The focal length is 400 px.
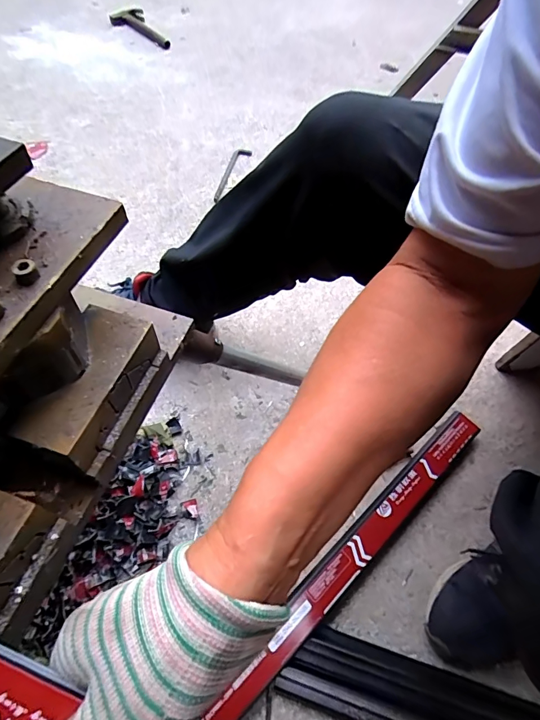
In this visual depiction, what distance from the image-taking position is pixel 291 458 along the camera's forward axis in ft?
0.720

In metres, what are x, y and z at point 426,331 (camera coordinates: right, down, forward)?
(0.099, -0.018, 0.255)

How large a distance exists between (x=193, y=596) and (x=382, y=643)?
0.461 metres

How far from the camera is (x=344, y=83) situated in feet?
4.456

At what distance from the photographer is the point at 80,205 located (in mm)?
264

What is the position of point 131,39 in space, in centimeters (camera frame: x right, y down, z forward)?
(-47.7, -110.4, 139.5)

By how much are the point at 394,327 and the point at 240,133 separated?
3.444ft

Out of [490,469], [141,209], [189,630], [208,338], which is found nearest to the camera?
[189,630]

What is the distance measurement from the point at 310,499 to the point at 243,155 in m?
1.035

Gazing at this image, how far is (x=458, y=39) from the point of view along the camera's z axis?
975mm

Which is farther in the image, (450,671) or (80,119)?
(80,119)

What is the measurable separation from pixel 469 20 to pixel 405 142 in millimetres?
902

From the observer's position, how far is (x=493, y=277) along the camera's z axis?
255 millimetres

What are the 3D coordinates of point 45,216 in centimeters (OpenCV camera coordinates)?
(-14.3, -9.2, 25.8)

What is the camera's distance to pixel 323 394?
0.246 m

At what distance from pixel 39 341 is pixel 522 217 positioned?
0.272 meters

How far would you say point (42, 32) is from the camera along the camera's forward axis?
1387mm

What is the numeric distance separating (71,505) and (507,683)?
56.6 centimetres

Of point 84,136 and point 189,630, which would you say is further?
point 84,136

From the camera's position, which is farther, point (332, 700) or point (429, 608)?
point (429, 608)

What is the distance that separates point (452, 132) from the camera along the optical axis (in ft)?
0.749

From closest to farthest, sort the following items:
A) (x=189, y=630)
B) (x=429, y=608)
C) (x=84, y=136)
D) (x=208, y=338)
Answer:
(x=189, y=630), (x=208, y=338), (x=429, y=608), (x=84, y=136)

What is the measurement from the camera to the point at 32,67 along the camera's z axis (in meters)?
1.260
